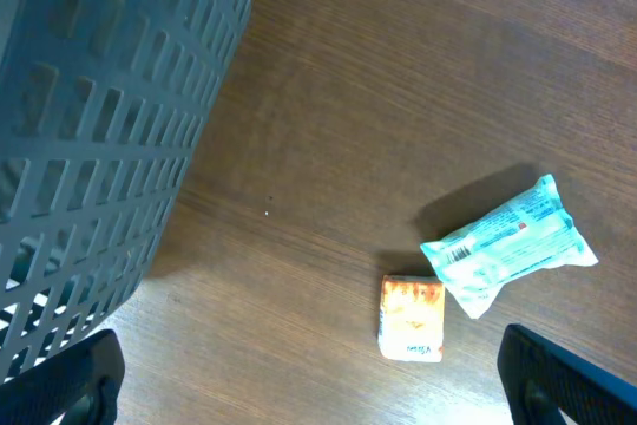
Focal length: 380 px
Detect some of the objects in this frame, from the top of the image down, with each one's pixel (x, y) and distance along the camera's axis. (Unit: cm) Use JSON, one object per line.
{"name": "light blue tissue packet", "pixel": [532, 231], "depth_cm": 31.5}
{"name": "orange and white box", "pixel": [411, 328], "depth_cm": 34.7}

